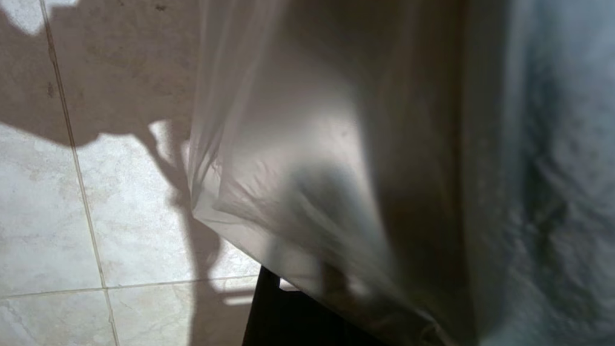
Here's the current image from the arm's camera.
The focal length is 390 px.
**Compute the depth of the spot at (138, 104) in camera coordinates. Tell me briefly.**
The camera is separated from the spot at (138, 104) by 30.0 cm.

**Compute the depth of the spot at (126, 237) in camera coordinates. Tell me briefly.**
The camera is separated from the spot at (126, 237) by 34.6 cm.

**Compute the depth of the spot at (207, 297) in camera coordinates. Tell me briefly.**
The camera is separated from the spot at (207, 297) by 39.9 cm.

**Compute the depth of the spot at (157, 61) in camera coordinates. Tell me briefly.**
The camera is separated from the spot at (157, 61) by 29.1 cm.

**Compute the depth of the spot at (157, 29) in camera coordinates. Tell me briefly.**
The camera is separated from the spot at (157, 29) by 28.3 cm.

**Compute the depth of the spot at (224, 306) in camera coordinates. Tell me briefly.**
The camera is separated from the spot at (224, 306) by 41.0 cm.

